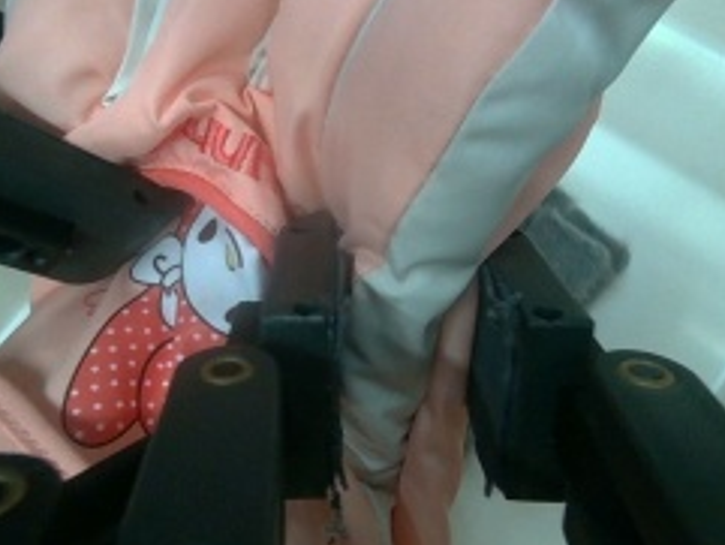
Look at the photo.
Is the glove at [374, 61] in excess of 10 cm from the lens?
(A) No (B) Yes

A

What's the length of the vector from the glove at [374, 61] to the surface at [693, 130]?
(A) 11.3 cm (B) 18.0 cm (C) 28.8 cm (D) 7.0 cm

B

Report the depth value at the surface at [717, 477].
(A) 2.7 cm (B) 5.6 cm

B

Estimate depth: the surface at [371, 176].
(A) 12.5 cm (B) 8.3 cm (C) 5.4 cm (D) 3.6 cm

B

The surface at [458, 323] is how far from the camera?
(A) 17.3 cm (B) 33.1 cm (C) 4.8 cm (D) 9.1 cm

D

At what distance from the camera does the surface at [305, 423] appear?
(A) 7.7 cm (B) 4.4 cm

A

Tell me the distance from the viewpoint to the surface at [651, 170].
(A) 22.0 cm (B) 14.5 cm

A

